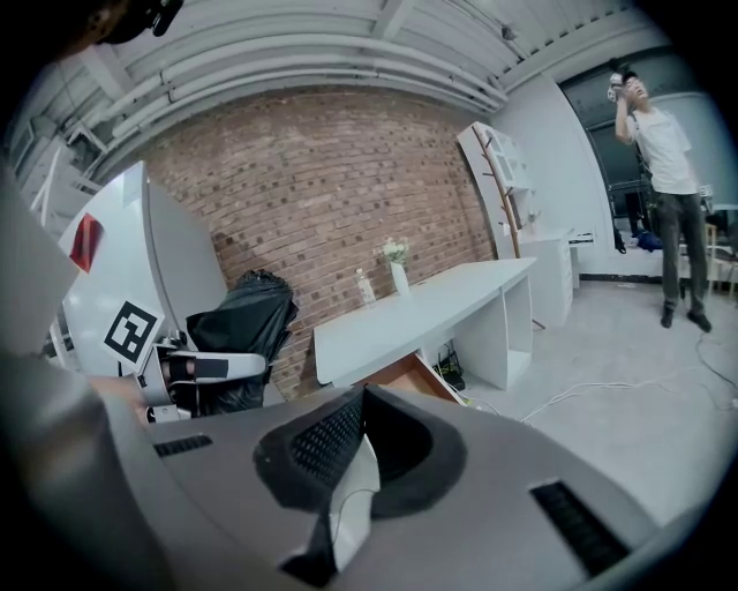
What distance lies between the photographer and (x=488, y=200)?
1.25 meters

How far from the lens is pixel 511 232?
988 millimetres

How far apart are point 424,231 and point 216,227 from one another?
4.236ft

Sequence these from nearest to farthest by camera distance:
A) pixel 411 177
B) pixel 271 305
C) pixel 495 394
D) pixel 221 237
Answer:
pixel 271 305
pixel 221 237
pixel 495 394
pixel 411 177

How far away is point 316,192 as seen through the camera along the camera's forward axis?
0.89 meters

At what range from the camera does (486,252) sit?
1.42 meters

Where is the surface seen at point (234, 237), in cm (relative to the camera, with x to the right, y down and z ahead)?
(-71.1, -31.1, 75.4)

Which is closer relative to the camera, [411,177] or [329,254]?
[329,254]

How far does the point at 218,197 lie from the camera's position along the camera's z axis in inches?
27.29

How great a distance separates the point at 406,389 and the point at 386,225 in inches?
36.16

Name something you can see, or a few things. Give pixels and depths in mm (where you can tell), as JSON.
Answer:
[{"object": "umbrella", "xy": [240, 324], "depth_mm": 159}, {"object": "person", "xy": [662, 173]}, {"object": "drawer", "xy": [409, 375], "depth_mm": 620}]

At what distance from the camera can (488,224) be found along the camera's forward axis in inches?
55.79

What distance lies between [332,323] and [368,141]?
1.23 m

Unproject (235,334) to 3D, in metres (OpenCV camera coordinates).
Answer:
(-0.141, 0.040, 0.155)

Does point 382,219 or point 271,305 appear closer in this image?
point 271,305

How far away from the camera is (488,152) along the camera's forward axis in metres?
0.87

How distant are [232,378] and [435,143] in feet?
6.11

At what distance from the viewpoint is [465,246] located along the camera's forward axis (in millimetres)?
1309
